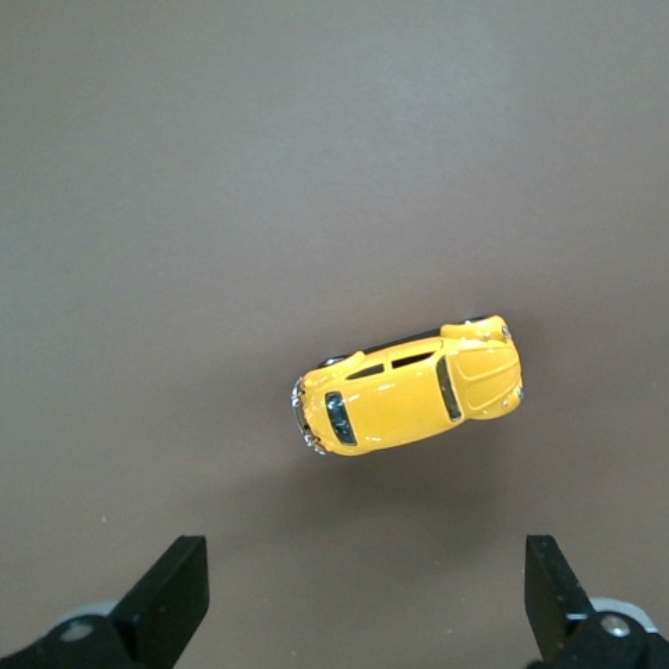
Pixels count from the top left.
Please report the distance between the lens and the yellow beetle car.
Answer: Around 23.6 cm
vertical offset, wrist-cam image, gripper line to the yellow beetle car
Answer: Up: 3.3 cm
